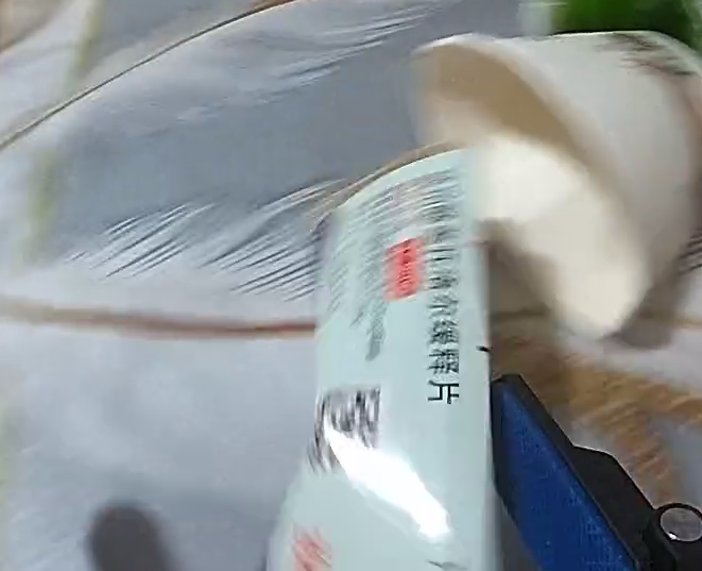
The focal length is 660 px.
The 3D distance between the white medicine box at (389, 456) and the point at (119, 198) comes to 12.1 centimetres.
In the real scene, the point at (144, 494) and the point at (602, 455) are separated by 9.3 centimetres, point to point.
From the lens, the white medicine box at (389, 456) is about 11.1 centimetres away.
